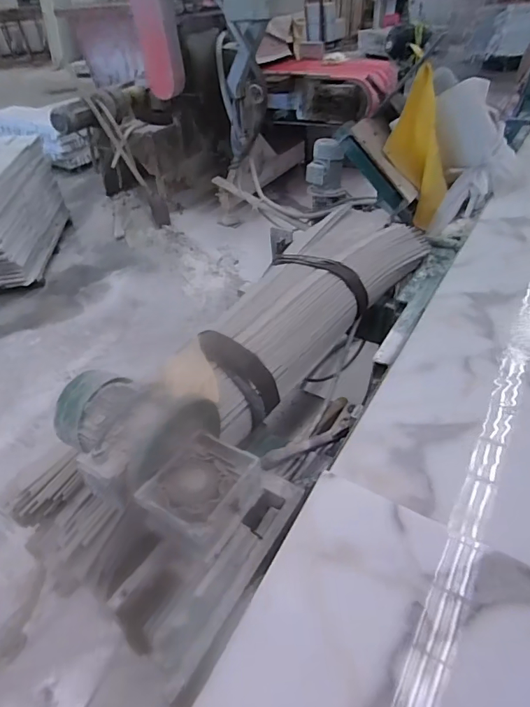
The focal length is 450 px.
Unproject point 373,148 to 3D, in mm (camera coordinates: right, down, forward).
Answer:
(349, -658, 1443)

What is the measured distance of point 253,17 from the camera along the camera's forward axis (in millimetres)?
2236

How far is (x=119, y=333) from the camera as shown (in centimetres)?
228.6

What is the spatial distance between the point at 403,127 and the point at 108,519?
52.84 inches

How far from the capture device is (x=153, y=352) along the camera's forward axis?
7.122 ft

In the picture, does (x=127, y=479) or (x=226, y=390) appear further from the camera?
(x=226, y=390)

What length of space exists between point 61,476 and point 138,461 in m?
0.308

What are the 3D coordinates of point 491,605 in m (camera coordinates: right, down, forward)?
(0.259, 0.287, 0.525)

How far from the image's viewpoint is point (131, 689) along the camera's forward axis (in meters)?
1.208

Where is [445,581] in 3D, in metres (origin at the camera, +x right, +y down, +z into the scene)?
(0.217, 0.275, 0.555)

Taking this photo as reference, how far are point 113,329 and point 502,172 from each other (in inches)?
71.48

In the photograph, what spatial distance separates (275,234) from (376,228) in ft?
3.359

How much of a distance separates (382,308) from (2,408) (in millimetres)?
1615

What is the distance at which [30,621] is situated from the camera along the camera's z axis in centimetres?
129.5

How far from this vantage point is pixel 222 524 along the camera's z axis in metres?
0.661

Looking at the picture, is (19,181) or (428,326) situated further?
(19,181)

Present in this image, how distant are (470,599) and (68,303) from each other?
2.373 meters

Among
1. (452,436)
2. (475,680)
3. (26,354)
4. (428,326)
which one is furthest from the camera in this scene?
(26,354)

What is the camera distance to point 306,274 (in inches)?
47.88

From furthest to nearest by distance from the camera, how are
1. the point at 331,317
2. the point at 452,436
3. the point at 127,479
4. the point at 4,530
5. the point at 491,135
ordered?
the point at 4,530 → the point at 491,135 → the point at 331,317 → the point at 452,436 → the point at 127,479

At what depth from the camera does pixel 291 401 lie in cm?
138.6

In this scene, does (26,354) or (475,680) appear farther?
(26,354)

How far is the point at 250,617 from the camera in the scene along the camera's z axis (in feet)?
1.840
